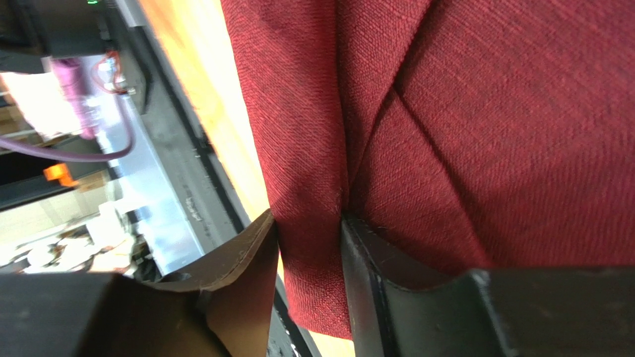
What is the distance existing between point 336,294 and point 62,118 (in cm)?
79.1

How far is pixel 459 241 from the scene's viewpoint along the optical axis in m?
0.108

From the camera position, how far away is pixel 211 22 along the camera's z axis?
0.633ft

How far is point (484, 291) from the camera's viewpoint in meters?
0.033

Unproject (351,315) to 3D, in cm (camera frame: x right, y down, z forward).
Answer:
(1.4, 5.0, 11.4)

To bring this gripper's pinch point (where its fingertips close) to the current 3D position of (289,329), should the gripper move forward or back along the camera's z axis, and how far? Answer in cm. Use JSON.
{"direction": "forward", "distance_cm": 11.5}

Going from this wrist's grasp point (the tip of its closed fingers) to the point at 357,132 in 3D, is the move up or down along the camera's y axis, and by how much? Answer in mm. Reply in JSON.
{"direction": "up", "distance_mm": 34}

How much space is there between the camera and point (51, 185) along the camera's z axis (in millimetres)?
2880

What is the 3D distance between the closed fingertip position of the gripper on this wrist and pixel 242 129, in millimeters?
91

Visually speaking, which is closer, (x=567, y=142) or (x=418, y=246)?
(x=567, y=142)

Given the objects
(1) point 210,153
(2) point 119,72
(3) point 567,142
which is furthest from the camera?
(2) point 119,72

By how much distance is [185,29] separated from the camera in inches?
8.85

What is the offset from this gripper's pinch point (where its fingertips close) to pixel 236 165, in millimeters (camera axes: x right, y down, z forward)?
(-56, -26, 87)

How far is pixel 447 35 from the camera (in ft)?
0.298

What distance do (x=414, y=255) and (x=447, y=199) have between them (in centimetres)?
2.9

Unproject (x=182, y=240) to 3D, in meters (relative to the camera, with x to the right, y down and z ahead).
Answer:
(-0.181, 0.087, 0.441)

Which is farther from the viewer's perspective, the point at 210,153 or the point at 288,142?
the point at 210,153

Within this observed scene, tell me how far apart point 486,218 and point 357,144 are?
5.1 cm

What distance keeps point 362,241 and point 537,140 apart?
0.055m

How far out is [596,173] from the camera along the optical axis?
0.076 meters

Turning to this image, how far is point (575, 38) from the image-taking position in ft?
0.234

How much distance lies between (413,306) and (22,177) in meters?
3.790

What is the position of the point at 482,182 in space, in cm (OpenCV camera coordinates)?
(5.2, 0.1, 9.7)

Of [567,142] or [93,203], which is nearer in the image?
[567,142]

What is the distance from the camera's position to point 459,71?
92 mm

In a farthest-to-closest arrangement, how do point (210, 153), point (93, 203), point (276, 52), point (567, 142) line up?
1. point (93, 203)
2. point (210, 153)
3. point (276, 52)
4. point (567, 142)

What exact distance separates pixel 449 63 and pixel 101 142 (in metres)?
0.870
